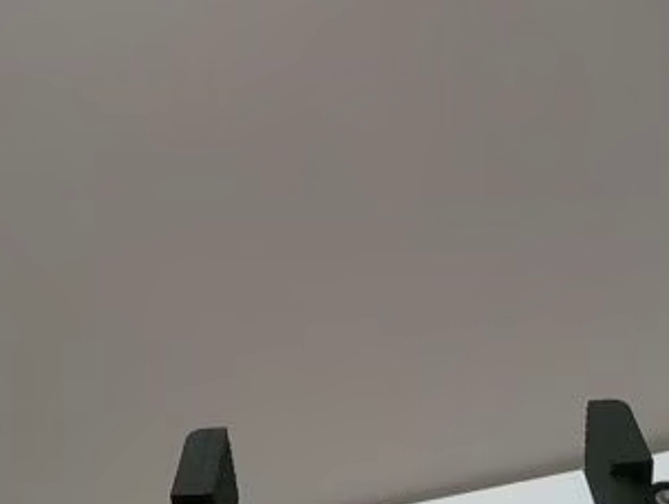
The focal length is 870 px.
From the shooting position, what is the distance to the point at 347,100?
1.281ft

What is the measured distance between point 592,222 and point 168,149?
0.202 metres

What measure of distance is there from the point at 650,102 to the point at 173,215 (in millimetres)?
230

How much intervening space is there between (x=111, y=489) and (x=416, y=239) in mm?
242

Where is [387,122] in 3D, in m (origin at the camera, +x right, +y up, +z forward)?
(0.024, 0.059, 0.392)

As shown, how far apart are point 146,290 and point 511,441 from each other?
20.4 cm

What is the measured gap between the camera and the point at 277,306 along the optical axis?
45.0 centimetres

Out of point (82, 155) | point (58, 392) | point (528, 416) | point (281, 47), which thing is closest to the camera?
point (281, 47)

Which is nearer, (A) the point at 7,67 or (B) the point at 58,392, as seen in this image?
(A) the point at 7,67

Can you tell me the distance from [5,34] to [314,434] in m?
0.257

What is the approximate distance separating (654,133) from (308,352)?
0.205 meters

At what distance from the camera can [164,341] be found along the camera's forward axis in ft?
1.537

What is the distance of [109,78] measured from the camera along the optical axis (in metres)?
0.400

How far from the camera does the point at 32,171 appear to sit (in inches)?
16.82

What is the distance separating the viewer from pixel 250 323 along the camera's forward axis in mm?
457

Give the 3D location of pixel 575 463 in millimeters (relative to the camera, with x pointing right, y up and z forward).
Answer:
(126, -109, 462)

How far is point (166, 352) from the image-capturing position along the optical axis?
0.472 metres

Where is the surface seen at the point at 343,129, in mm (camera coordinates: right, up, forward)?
(4, 57, 397)

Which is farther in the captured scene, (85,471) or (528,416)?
(85,471)

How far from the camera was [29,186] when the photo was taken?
0.432 meters

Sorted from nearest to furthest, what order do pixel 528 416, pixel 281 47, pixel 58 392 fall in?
pixel 281 47 < pixel 528 416 < pixel 58 392

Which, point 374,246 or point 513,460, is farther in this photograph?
point 513,460

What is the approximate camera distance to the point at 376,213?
0.415m
